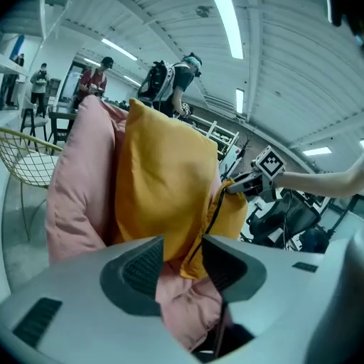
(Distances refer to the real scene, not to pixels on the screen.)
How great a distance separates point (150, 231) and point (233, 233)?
27.4cm

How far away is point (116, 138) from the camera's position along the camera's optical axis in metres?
0.28

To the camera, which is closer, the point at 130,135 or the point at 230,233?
the point at 130,135

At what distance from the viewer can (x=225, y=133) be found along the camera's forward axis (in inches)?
145.04

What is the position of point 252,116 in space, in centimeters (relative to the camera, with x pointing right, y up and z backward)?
(254.2, 236.9, -307.9)

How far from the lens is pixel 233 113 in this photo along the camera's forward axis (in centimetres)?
339.7

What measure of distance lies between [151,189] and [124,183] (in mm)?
67

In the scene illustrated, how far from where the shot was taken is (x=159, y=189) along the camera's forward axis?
263 mm

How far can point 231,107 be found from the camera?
323.8 centimetres

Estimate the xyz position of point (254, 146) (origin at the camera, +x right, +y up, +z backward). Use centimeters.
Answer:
(283.9, 140.3, -358.9)

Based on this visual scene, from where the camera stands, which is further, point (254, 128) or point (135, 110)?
point (254, 128)

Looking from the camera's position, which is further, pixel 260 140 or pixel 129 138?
pixel 260 140

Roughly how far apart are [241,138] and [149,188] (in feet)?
14.83

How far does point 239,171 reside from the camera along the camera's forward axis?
3884 mm

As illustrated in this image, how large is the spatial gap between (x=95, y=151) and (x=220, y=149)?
4114 mm

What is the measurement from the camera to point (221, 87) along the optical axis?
260.6 cm
